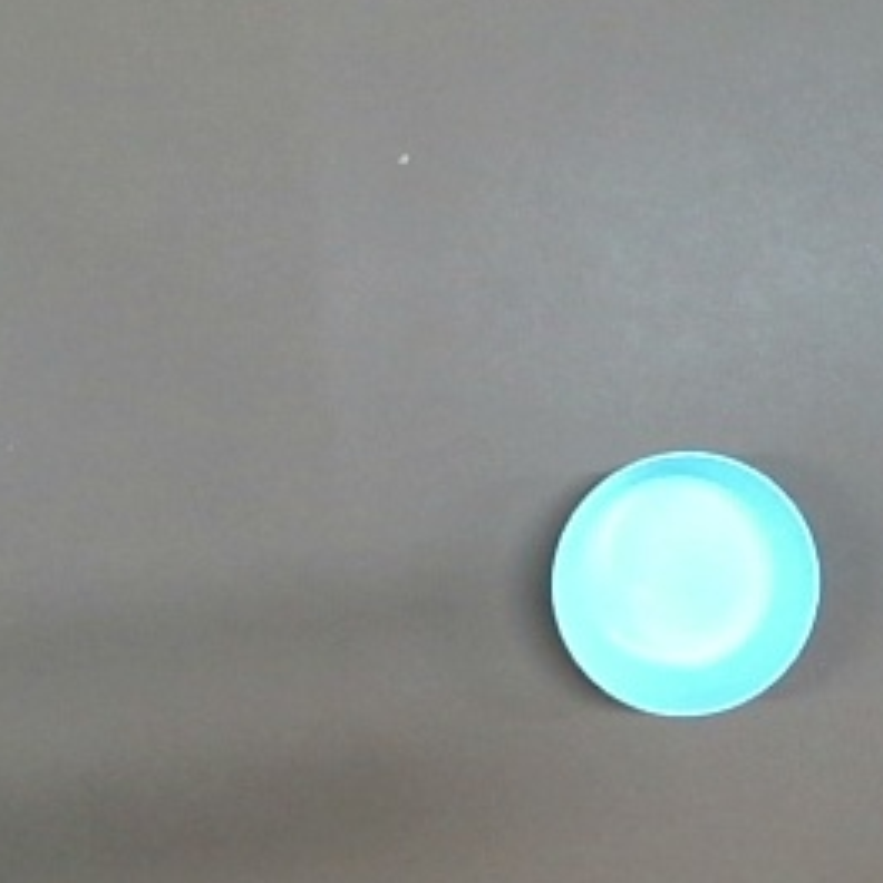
Is the breadth of the blue bowl smaller than 20 centimetres?
Yes.
How far away from the viewer does the blue bowl sit?
60.9 centimetres.
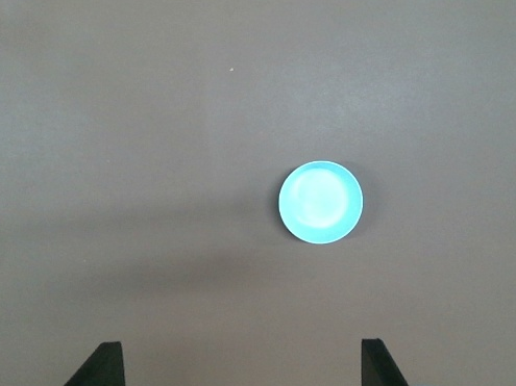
How far away from the viewer does the blue bowl sit?
60.5 centimetres.
